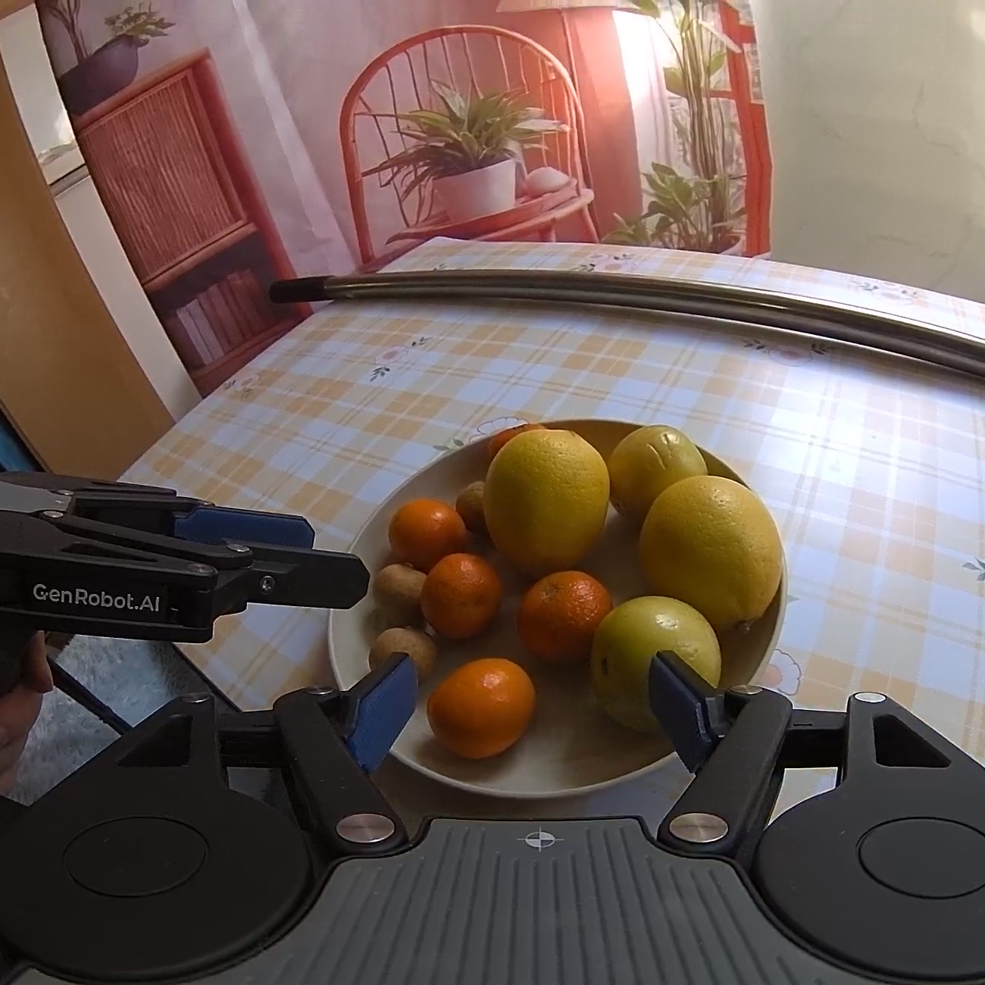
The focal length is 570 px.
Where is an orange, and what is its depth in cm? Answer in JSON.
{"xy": [481, 709], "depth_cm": 18.5}
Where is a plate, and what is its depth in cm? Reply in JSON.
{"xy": [573, 750], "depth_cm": 19.5}
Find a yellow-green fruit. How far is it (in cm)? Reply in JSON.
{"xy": [708, 538], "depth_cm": 19.4}
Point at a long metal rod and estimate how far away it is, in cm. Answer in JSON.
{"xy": [658, 295], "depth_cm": 40.6}
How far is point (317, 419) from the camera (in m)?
0.411
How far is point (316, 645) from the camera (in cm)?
26.5
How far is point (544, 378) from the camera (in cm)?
38.4
